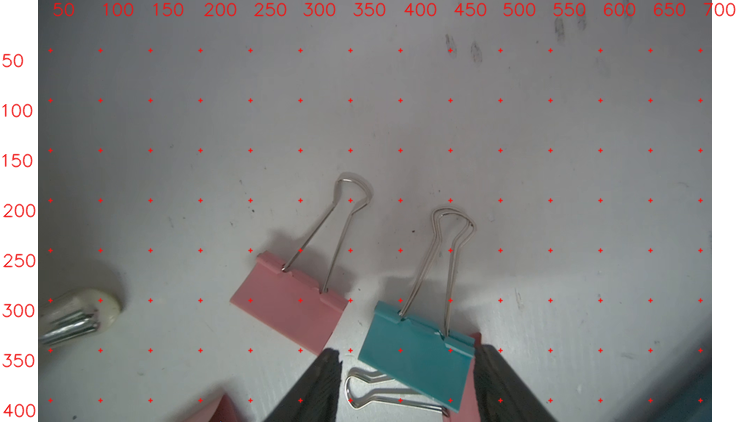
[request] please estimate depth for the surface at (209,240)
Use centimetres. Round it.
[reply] 13
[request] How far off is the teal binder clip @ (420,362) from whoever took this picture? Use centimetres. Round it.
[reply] 11
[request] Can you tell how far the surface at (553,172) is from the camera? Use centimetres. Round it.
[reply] 12
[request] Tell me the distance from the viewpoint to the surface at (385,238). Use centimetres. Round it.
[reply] 13
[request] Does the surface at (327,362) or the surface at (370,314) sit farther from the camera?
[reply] surface at (370,314)
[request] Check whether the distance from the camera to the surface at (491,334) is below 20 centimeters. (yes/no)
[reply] yes
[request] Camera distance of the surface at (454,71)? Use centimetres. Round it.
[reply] 12
